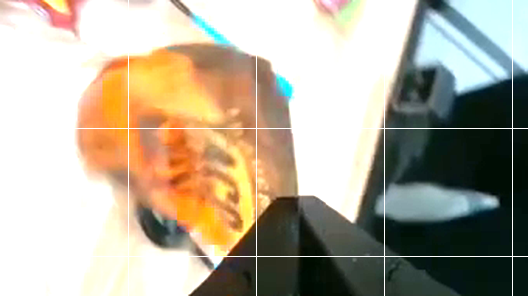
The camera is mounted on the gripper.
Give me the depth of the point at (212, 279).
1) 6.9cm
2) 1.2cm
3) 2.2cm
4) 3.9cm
1
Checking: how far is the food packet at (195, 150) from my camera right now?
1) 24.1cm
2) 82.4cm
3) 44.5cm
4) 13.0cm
4
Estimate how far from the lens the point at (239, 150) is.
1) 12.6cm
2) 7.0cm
1
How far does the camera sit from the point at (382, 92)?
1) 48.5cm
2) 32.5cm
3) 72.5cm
1
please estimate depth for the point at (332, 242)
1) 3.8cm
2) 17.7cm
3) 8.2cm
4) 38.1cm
3
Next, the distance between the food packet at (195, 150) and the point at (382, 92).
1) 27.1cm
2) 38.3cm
2
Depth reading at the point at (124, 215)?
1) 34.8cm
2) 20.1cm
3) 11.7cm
1
